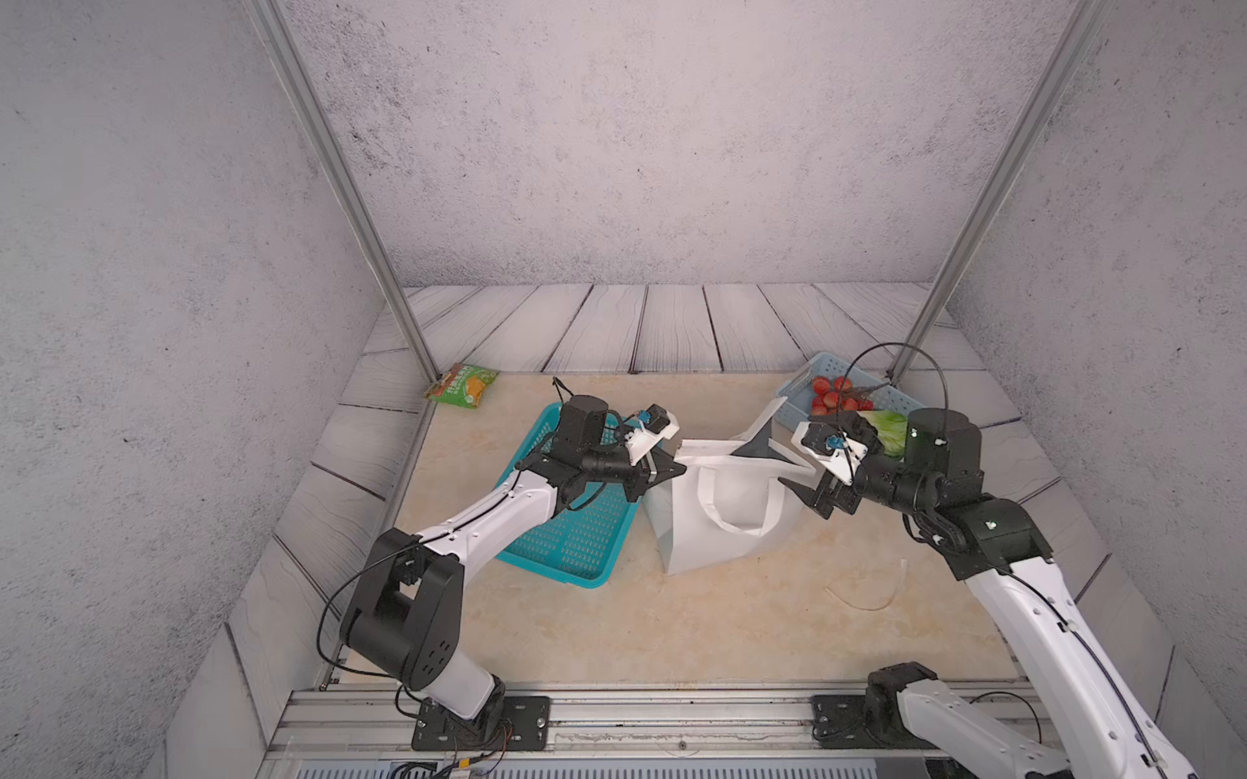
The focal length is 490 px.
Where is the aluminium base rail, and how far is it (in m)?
(699, 718), 0.761 m
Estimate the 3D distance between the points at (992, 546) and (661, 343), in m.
0.84
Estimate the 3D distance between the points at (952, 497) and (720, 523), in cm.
32.4
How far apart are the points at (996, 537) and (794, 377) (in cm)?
68.4
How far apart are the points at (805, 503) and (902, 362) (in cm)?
78.0
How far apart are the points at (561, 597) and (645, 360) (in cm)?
61.2
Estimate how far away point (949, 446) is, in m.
0.49
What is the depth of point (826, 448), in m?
0.56
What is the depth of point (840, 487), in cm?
59.9
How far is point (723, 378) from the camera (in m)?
1.23
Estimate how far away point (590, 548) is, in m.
0.94
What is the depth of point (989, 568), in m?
0.45
